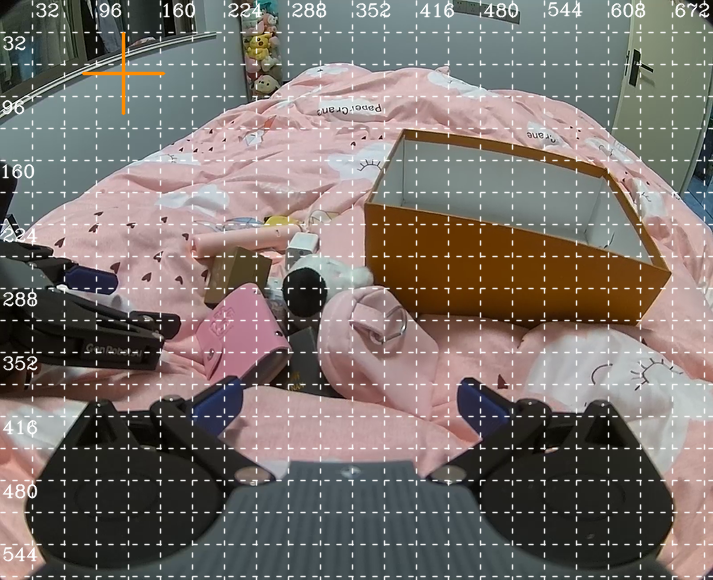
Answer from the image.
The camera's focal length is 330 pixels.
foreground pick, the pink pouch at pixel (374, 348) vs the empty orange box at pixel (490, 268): pink pouch
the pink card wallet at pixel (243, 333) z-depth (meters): 0.28
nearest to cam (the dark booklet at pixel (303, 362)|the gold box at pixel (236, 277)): dark booklet
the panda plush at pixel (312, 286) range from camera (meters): 0.28
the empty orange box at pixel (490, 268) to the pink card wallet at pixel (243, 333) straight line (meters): 0.22
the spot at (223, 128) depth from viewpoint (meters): 0.79
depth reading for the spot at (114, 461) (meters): 0.05
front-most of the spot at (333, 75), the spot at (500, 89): spot at (333, 75)
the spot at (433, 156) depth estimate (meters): 0.43
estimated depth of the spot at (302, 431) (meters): 0.18
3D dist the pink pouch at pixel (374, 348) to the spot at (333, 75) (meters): 1.22
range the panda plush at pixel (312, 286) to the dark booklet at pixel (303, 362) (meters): 0.06
